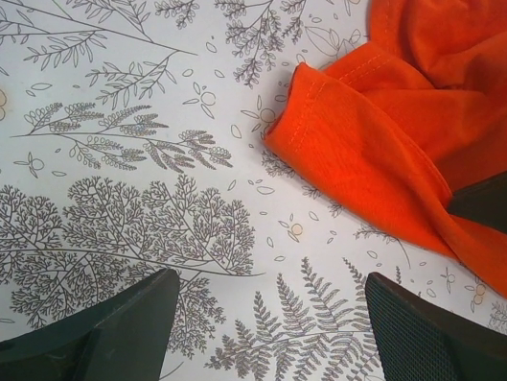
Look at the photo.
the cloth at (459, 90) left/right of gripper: right
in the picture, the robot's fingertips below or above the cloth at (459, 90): below
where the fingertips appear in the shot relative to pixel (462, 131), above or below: below
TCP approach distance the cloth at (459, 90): 0.150 meters
